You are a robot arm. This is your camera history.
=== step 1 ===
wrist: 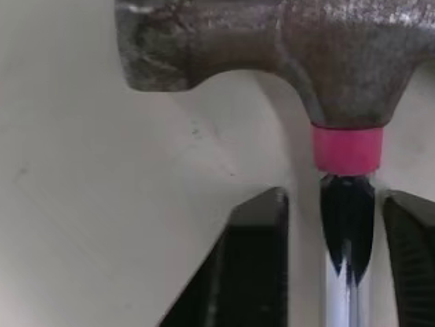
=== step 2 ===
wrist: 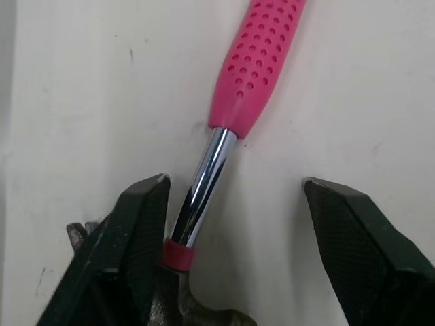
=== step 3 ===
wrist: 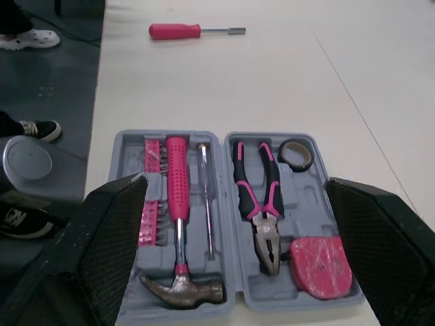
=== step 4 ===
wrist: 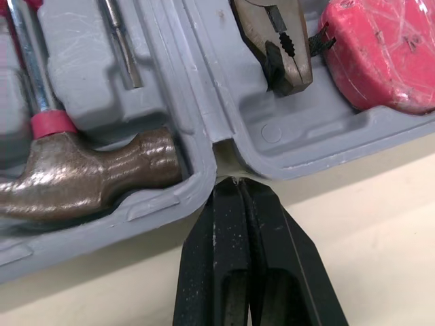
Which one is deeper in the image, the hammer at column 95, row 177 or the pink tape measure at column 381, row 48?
the pink tape measure
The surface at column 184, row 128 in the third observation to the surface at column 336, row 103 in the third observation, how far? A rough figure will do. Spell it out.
two hundred forty-six millimetres
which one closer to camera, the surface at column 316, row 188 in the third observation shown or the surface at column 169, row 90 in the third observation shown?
the surface at column 316, row 188 in the third observation shown
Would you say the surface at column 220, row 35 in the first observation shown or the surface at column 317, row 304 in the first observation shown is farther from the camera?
the surface at column 317, row 304 in the first observation shown
